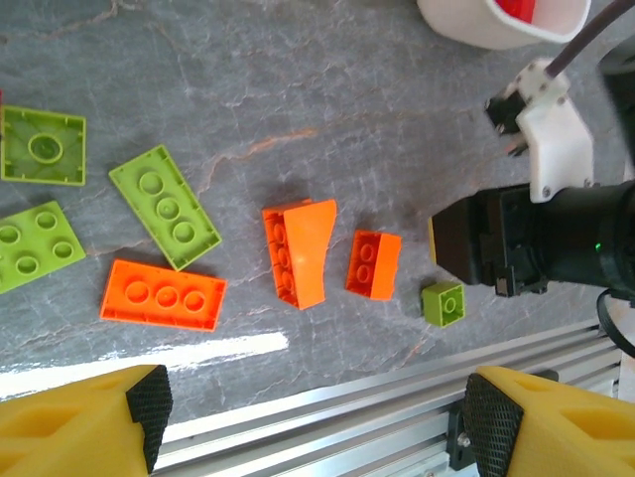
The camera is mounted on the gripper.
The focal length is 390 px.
### How far ahead, along the approach direction, is the orange wedge from the gripper fingers (inches)?
approx. 5.7 inches

### How far must the end effector move forward until its tips are level with the orange block (inches)?
approx. 6.9 inches

### Distance the end effector must still advance to draw even with the orange plate at (161, 294) (inches)?
approx. 4.5 inches

### My fingers vs the orange plate at (161, 294): how far apart, left to right (inches)?
left: 3.5 inches

### So is the green plate at (164, 206) closer to the fingertips, or the green cube?
the green plate

### Would you need to slide right to line up with the orange block?
yes

